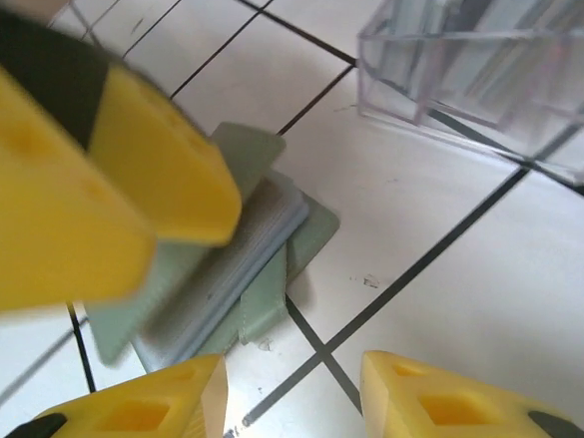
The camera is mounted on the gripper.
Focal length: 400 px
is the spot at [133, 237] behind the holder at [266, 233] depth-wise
no
